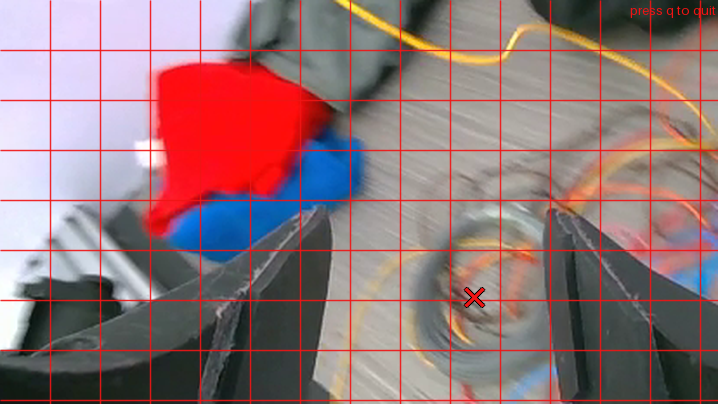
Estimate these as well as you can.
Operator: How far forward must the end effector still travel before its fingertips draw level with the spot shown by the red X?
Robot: 14.0 cm.
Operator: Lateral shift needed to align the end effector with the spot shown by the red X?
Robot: 1.9 cm to the right.
